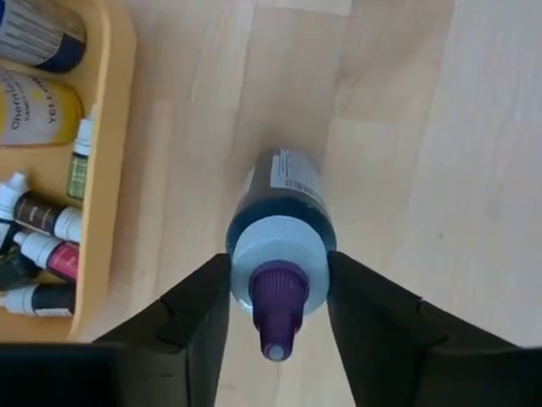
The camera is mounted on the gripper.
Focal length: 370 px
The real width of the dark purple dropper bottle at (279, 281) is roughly 12mm.
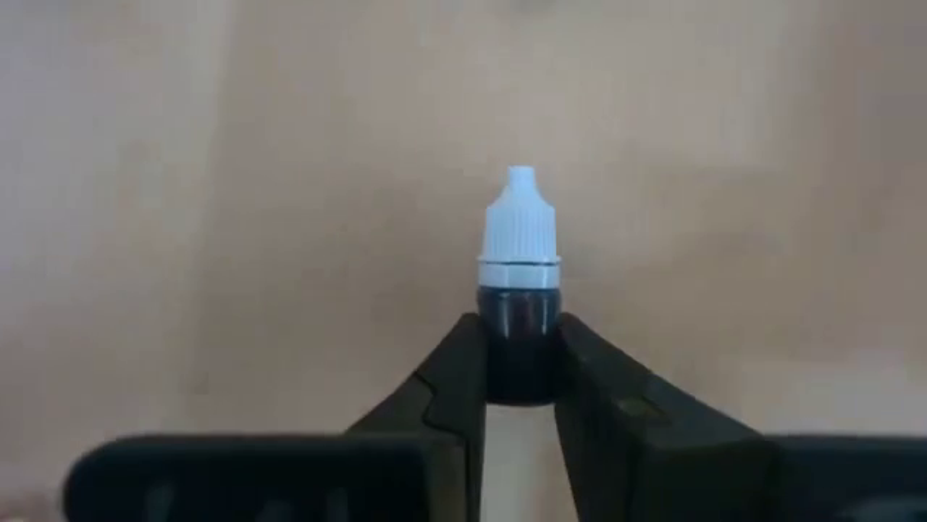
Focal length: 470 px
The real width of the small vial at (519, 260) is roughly 16mm.
